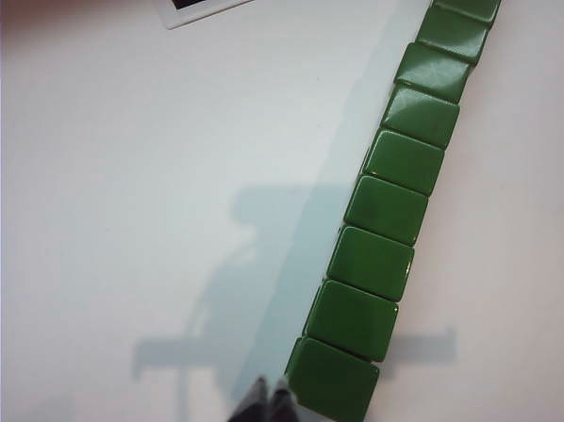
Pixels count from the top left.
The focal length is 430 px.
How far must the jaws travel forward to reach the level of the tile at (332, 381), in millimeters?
90 mm
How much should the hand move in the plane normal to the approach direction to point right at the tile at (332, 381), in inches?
right 0.8 in and down 3.9 in
